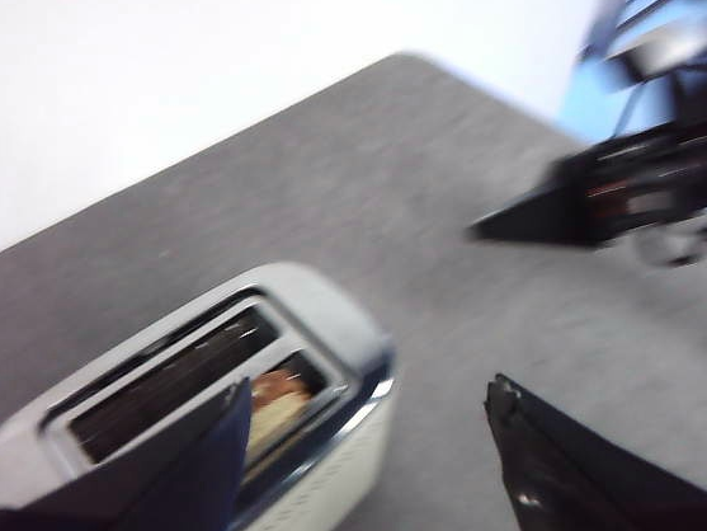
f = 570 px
depth of the surface at column 527, row 329 relative to the toaster near column 324, row 343, how much more
Report lengths in cm. Just the number.
23.7

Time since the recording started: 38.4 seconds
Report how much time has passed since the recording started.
38.4 seconds

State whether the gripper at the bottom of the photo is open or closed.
The gripper is open, with a clear gap between its two fingers.

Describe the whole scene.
A pale two-slot toaster sits on a grey surface at the lower left, with a piece of bread in one slot. Two dark gripper fingers reach in from the bottom edge, spread apart. At the upper right there is a blurry black mechanical device, and the background behind the surface is mostly white.

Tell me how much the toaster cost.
I can't tell the toaster's price from a photo.

